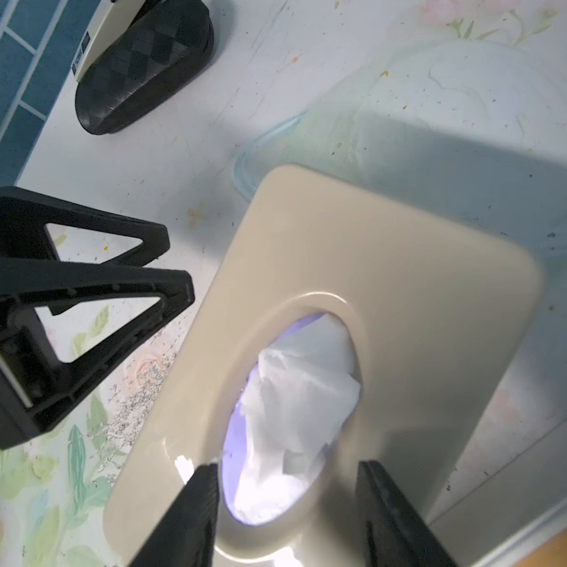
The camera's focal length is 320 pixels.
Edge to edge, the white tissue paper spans 35 mm.
